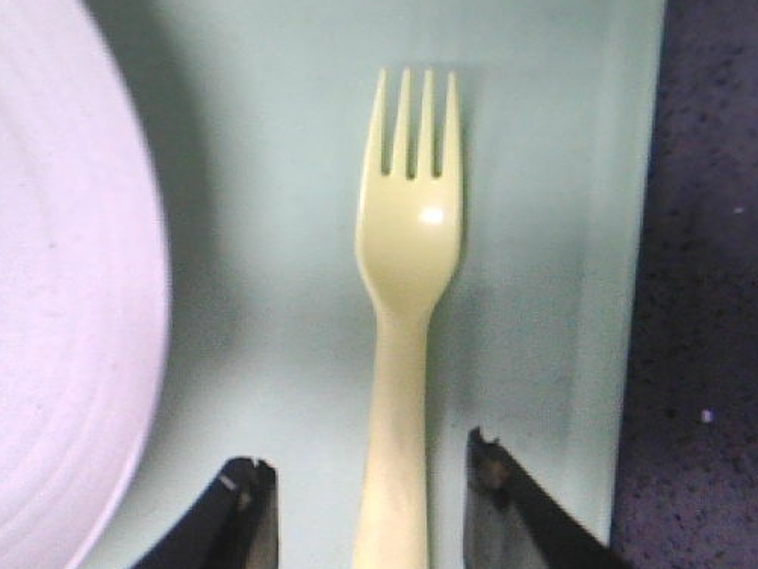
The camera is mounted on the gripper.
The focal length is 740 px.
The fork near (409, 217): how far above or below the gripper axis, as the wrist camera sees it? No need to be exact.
0.03 m up

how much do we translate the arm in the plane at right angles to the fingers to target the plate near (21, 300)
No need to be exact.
0.09 m left and 0.00 m up

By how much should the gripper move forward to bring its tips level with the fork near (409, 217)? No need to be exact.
0.08 m

